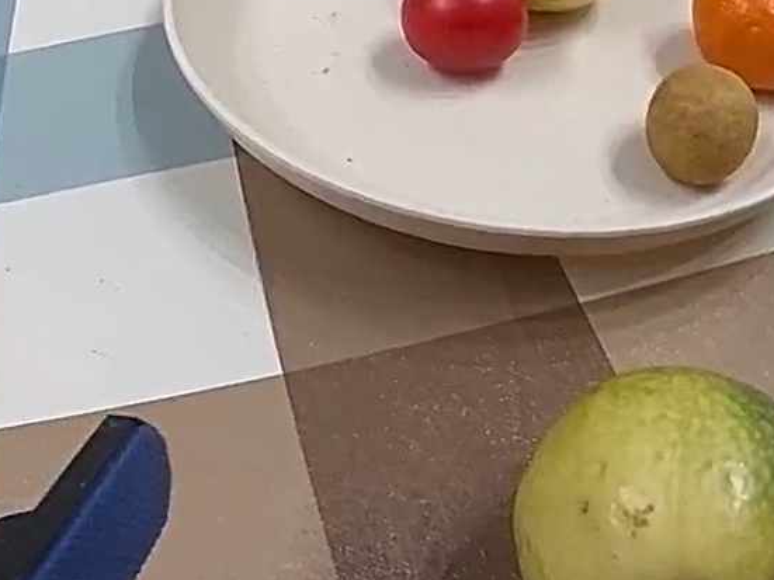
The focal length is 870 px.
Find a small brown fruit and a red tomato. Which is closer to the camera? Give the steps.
Small brown fruit: at (701, 127), depth ≈ 19.6 cm
Red tomato: at (462, 17), depth ≈ 21.6 cm
Comparison: 19.6 < 21.6
Answer: small brown fruit
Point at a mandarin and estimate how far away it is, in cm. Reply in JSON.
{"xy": [769, 17], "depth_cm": 22.0}
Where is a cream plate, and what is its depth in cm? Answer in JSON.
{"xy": [298, 91], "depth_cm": 22.3}
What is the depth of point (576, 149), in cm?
21.9
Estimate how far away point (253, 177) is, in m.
0.208
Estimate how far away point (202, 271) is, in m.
0.186
